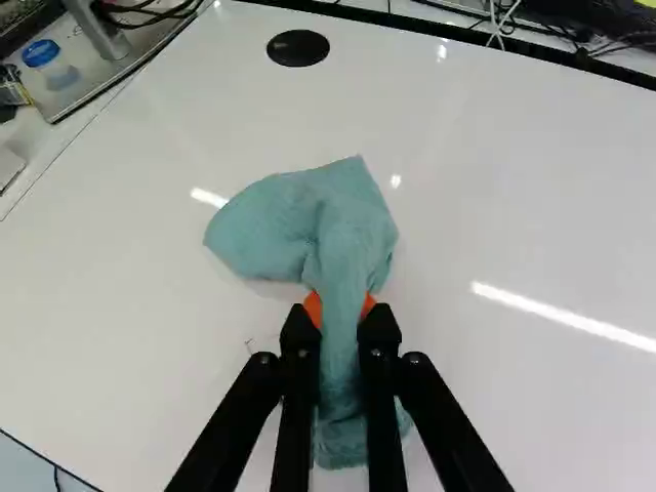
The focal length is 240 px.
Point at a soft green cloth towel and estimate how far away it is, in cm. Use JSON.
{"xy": [299, 231], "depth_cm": 18.9}
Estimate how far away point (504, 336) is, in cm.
19.6
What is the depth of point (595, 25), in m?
0.332
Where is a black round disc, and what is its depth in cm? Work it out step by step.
Position in the image: (299, 46)
Edge pixels: (267, 48), (329, 48)
Span in pixels = 329 − 267 = 62 px
Actual span ≈ 8.8 cm
Depth = focal length × actual span / span in pixels = 240 × 8.8 / 62 = 34.1 cm
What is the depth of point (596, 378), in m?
0.184
